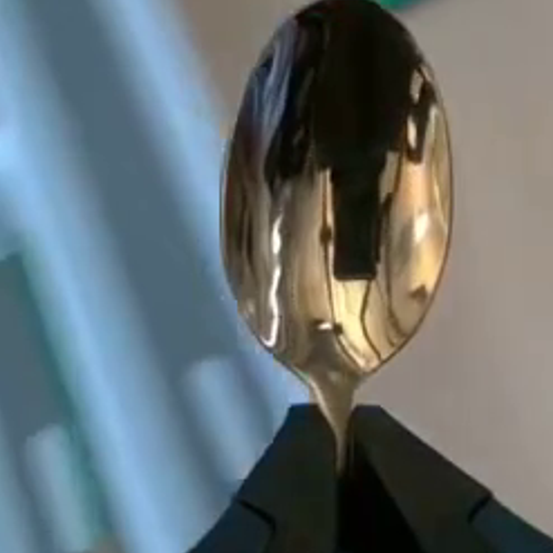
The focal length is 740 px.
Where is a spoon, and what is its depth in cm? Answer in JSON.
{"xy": [339, 202], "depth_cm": 10.1}
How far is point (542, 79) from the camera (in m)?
0.266
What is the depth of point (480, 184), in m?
0.257
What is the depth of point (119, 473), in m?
0.223
